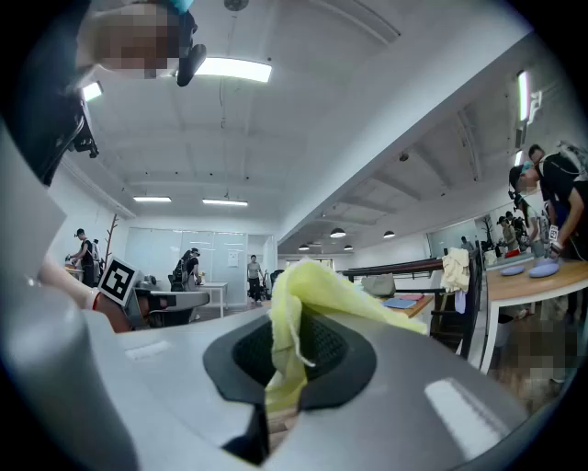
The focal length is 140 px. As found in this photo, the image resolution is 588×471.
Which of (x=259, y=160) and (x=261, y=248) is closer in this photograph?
(x=259, y=160)

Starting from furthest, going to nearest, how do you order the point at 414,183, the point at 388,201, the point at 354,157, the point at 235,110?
the point at 388,201 → the point at 414,183 → the point at 235,110 → the point at 354,157

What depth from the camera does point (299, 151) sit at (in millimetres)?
3134

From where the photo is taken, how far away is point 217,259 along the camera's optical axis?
13.050 ft

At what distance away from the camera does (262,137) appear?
2668 millimetres

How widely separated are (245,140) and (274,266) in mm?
3796

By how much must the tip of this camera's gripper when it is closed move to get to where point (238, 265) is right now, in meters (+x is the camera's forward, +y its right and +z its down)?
(4.102, -1.749, 0.912)

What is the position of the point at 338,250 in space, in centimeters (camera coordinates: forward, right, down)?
(709.5, 239.2, 81.6)

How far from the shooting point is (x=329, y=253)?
22.685ft

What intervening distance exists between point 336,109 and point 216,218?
4467 millimetres

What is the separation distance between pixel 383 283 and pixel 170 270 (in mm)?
5003

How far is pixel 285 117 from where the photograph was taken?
88.90 inches

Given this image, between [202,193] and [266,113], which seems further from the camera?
[202,193]

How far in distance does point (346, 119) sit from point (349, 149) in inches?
22.59

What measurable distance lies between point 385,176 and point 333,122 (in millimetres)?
2705

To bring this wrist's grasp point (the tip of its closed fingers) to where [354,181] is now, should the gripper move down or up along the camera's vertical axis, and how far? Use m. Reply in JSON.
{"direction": "up", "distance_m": 0.791}

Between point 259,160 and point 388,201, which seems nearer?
point 259,160

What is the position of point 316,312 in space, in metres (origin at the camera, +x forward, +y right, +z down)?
(0.094, 0.017, 0.057)

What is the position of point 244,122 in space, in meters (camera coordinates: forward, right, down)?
(2.273, -0.983, -2.283)

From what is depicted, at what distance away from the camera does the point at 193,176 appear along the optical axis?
3.424 metres

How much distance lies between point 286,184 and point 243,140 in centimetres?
189.2

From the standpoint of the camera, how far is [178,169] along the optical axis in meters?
3.032

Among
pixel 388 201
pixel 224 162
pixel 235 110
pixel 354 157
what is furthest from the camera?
pixel 388 201

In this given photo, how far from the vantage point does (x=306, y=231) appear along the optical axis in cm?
665.4

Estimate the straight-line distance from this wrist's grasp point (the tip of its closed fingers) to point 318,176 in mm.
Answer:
2692

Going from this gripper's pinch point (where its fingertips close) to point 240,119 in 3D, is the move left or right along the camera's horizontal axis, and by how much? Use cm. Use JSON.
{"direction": "left", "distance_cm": 104.6}

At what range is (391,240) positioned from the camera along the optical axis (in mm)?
5558
